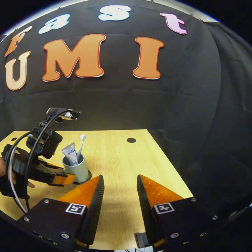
Prompt: the surface at (184, 115) or the cup at (76, 171) nearer to camera
Response: the cup at (76, 171)

Prompt: Find the real distance, not the image one, between the cup at (76, 171) and the bench at (117, 154). No need to be exact.
Response: 0.24m

Prompt: Work out how far the bench at (117, 154) is from the camera's viewpoint. No need to be exact.
Response: 0.50m

Prompt: For this image, determine the depth of the surface at (144, 196). No need to be exact.
Response: 0.09m

Prompt: Is the surface at (67, 85) farther from the camera than the surface at (118, 213)? Write 1 for yes and 0 for no.
Response: 1

Prompt: What's the depth of the surface at (91, 87) in this frame? No need to be exact.
Response: 0.56m

